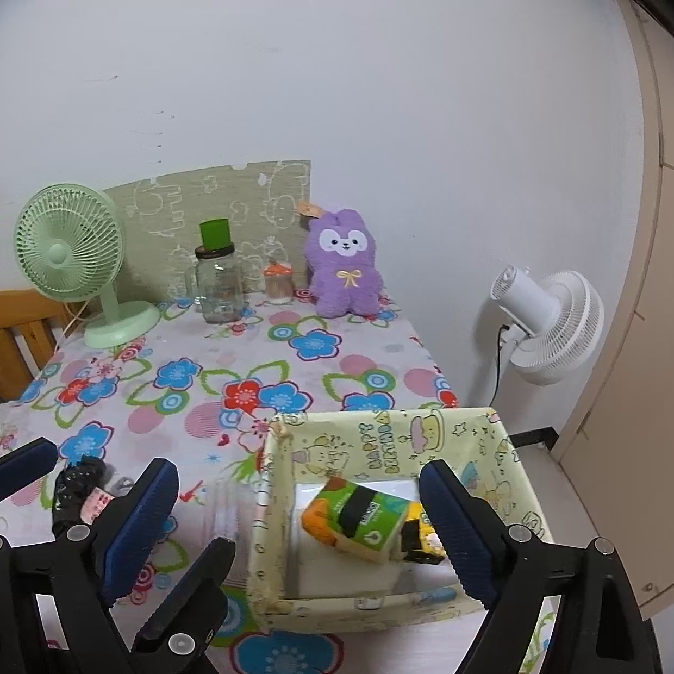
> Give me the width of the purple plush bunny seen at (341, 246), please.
That'd be about 11.8 centimetres.
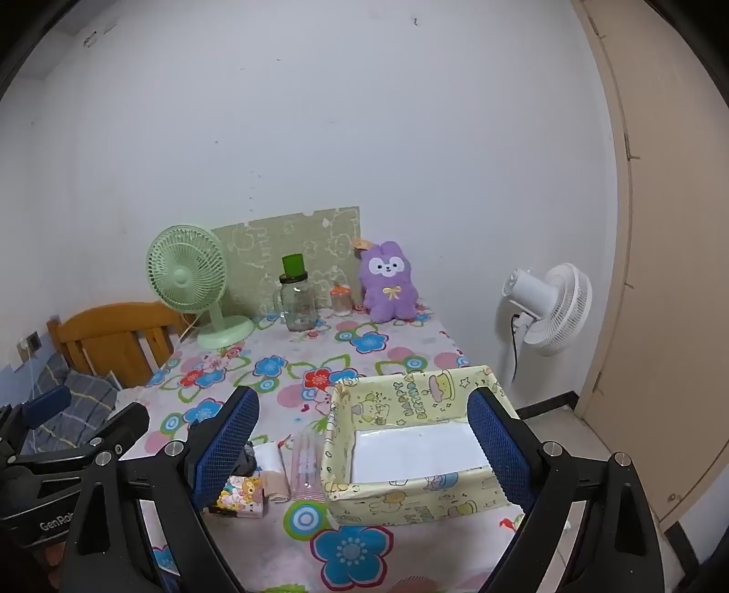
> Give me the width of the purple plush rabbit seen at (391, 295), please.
That'd be about 12.4 centimetres.
